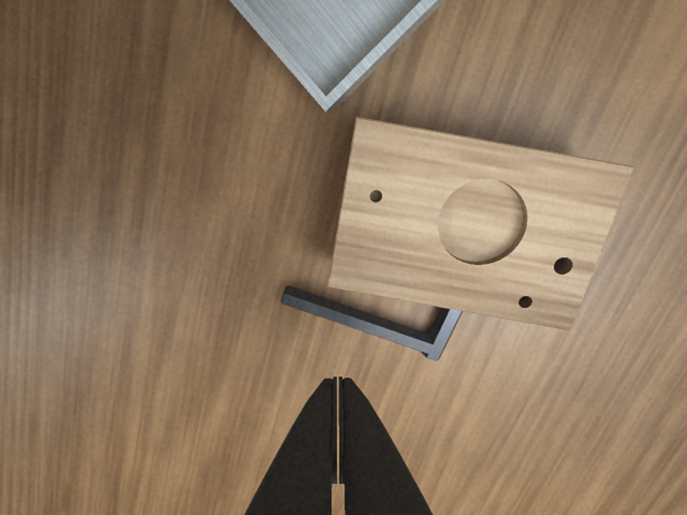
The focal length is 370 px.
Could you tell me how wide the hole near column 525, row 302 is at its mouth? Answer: 0.005 metres
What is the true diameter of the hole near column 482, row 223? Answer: 0.029 metres
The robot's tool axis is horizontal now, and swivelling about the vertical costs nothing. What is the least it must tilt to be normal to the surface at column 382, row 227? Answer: 90°
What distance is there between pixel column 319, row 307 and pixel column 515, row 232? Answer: 0.084 metres
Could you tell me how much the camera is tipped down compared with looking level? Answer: 73°
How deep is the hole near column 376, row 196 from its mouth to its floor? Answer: 0.005 metres
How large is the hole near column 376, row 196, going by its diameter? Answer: 0.004 metres
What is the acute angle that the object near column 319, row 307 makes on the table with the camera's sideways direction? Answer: 19°
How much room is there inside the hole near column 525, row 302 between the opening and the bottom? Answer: 0.006 metres
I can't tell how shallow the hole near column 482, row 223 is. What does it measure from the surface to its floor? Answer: 0.004 metres
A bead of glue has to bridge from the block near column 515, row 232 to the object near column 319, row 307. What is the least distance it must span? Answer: 0.005 metres
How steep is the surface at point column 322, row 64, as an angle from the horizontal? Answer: 0°
